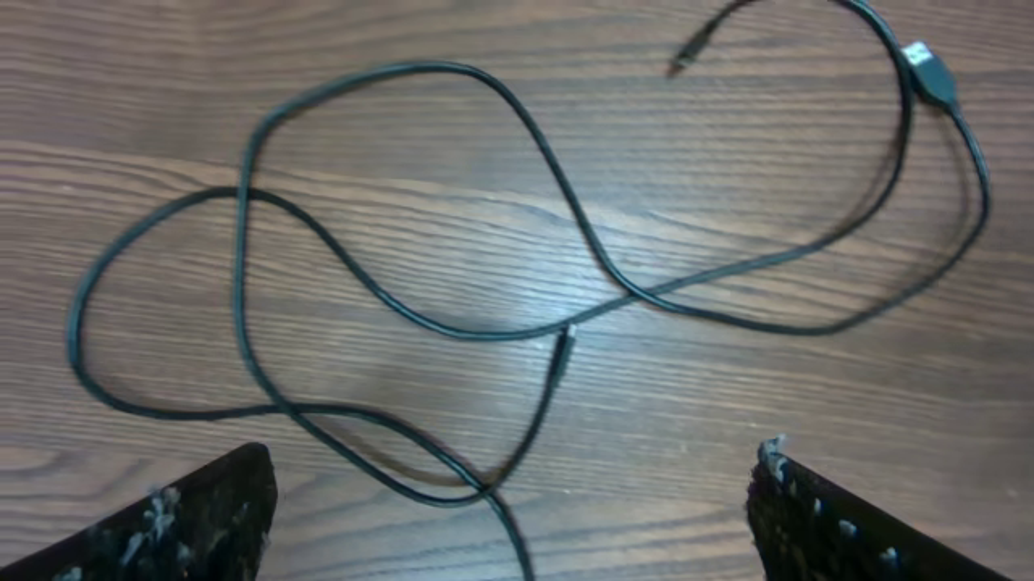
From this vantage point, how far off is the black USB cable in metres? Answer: The camera sees the black USB cable at a depth of 0.317 m.
